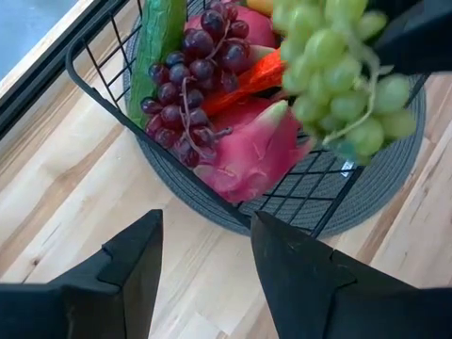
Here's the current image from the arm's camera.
Query: Tell me the sideways offset of the pink dragon fruit at (259, 153) relative to the end effector. In mm, please.
Result: Right 52 millimeters.
Query: Distance and direction, both horizontal and vertical, from the gripper's aim to the cucumber, in mm?
Result: Left 34 millimeters; up 64 millimeters.
Query: to reach the orange carrot at (261, 78) do the jaws go right?
Result: Yes.
